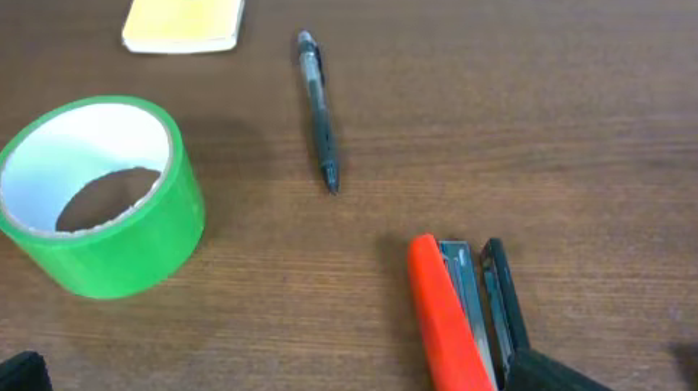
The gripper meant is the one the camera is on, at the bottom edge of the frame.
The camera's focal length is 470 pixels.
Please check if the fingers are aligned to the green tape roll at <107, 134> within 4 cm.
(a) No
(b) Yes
a
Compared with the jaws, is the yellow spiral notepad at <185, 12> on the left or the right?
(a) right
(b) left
b
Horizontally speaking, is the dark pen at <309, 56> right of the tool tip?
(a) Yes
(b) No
a
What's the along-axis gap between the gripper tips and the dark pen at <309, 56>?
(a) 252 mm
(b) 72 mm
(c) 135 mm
a
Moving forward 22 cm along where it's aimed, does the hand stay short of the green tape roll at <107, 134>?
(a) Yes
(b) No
b
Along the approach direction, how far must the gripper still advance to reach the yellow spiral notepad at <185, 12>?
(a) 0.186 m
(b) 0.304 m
b
